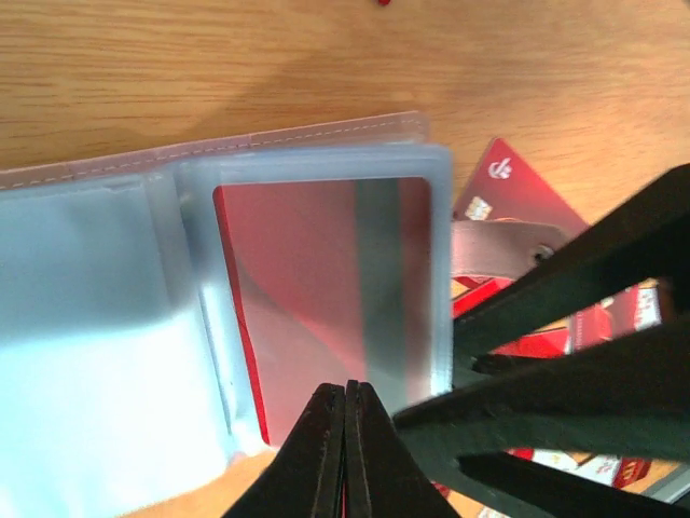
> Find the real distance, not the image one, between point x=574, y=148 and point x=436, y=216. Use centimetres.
About 11.6cm.
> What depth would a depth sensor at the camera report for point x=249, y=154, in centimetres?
About 10.9cm.
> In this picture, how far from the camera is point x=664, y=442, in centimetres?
About 5.5cm.
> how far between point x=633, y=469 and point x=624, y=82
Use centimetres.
About 28.9cm.
